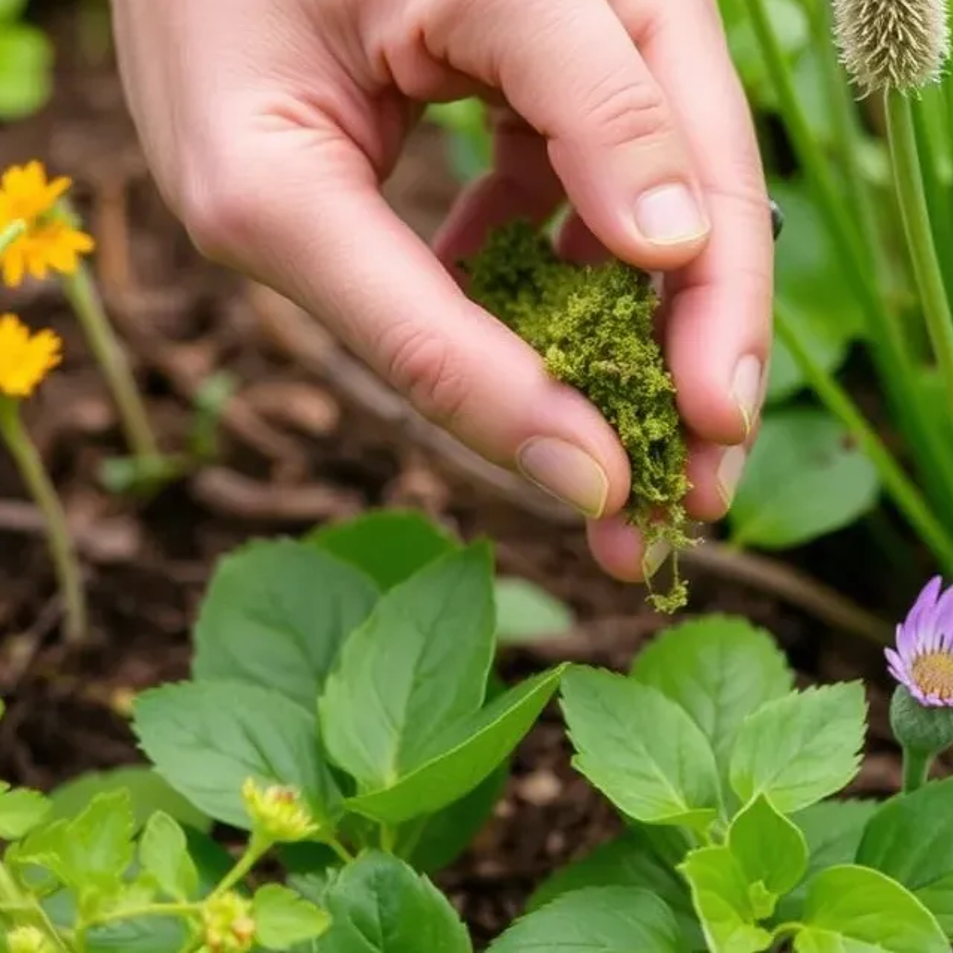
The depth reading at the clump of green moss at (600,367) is 0.572 meters.
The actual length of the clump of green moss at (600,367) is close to 0.086 meters.
